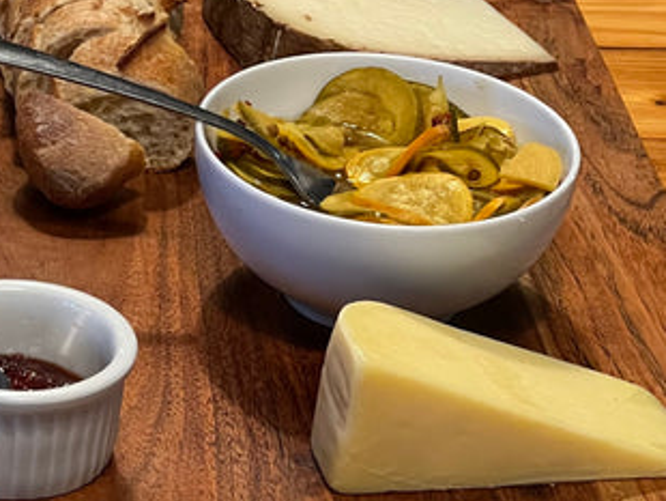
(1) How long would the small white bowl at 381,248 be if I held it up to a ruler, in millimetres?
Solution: 119 millimetres
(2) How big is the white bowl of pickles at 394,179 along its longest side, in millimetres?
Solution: 126 millimetres
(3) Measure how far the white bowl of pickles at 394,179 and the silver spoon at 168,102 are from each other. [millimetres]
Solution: 83 millimetres
